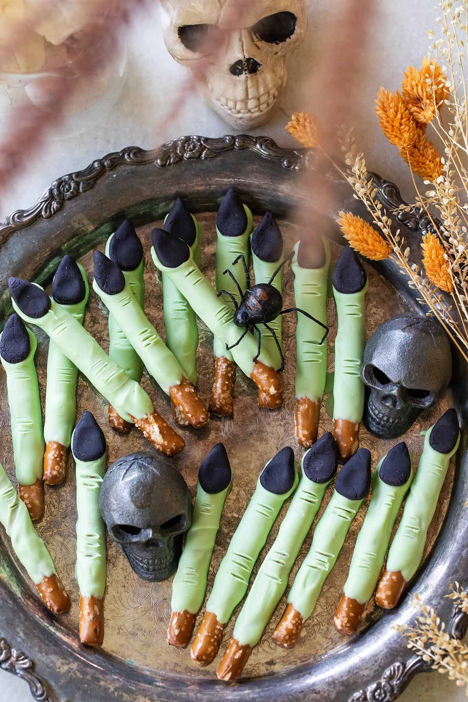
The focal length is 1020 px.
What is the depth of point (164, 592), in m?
0.546
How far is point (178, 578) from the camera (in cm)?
53.9
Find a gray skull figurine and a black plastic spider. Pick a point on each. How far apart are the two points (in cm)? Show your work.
Gray skull figurine: at (146, 513), depth ≈ 50.8 cm
Black plastic spider: at (261, 307), depth ≈ 53.0 cm
Difference across the image ≈ 11.8 cm
Depth difference = 53.0 − 50.8 = 2.2 cm
Straight-line distance = √(difference across the image² + depth difference²) = √(11.8² + 2.2²) = 12.0 cm
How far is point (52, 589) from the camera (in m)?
0.541
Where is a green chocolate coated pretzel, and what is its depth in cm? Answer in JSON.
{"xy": [279, 561], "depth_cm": 54.0}
